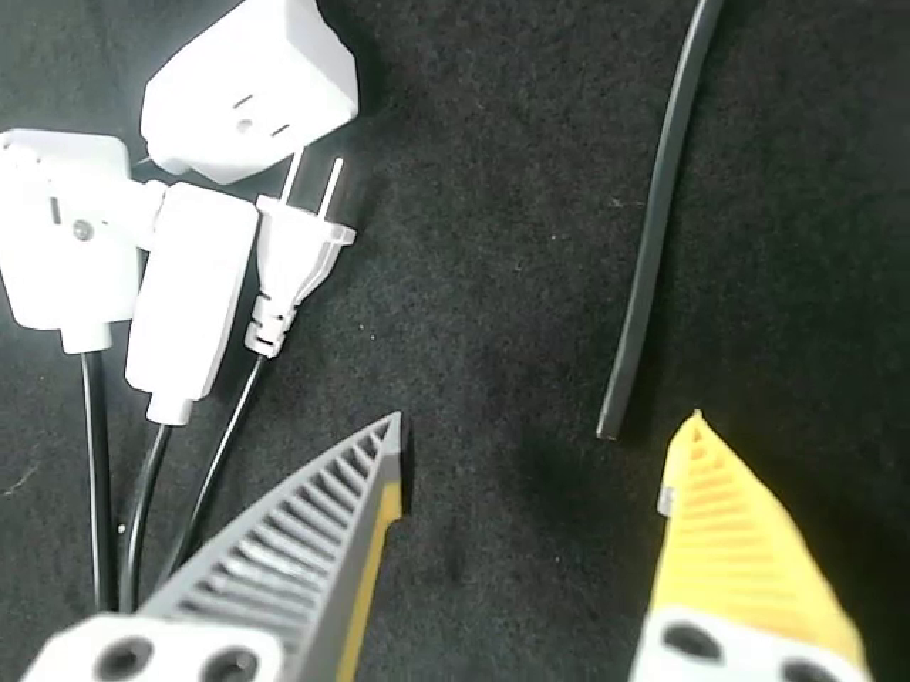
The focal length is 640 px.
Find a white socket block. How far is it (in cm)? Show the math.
Position in the image: (248, 85)
Edges: (148, 148), (337, 37)
Size in the image = sqrt((337 - 148)**2 + (148 - 37)**2) = 219 px
Physical size ~ 5.7 cm
Distance = focal length * physical size / size in the image = 640 * 5.7 / 219 = 16.7 cm
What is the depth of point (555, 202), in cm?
14.8
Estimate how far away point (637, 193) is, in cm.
14.1
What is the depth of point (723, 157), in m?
0.14
